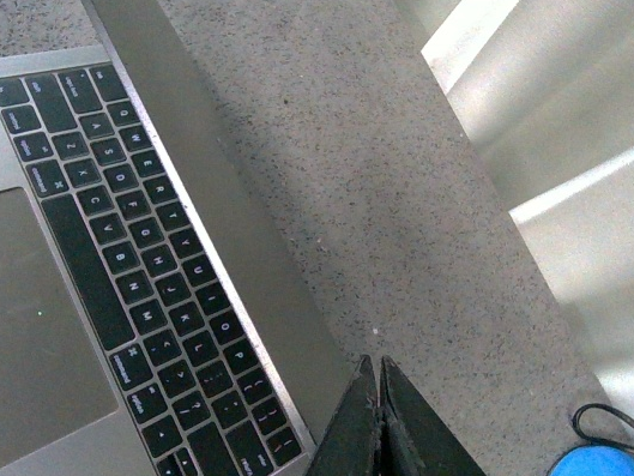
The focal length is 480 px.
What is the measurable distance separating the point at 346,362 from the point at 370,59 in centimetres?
26.0

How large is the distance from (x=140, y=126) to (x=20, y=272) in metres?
0.112

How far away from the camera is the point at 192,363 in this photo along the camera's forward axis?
0.259m

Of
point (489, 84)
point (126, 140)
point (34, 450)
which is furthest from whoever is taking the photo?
point (489, 84)

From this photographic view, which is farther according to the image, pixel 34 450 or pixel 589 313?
pixel 589 313

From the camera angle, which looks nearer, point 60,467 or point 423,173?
point 60,467

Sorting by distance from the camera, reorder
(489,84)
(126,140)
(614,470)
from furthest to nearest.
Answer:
(489,84)
(614,470)
(126,140)

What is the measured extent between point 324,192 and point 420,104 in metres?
0.139

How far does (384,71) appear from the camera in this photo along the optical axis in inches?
16.43

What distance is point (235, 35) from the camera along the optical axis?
0.369m

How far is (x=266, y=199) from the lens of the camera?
12.86 inches

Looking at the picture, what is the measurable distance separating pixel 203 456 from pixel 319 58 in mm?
306

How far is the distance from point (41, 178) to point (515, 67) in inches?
13.51

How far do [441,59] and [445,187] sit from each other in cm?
12.3

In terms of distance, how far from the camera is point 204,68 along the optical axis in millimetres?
347

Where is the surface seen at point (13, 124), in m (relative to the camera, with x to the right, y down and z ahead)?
(-0.172, -0.064, 0.274)

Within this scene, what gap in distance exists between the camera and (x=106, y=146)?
0.288 meters

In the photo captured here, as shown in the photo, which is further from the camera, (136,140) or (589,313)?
(589,313)

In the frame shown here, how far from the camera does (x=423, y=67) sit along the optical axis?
43.9cm

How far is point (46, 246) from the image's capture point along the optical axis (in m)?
0.256

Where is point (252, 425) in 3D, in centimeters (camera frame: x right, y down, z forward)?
(-3.6, 10.3, 25.8)

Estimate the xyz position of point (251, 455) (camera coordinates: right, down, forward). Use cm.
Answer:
(-3.6, 11.7, 25.2)

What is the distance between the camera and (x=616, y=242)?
1.133 ft
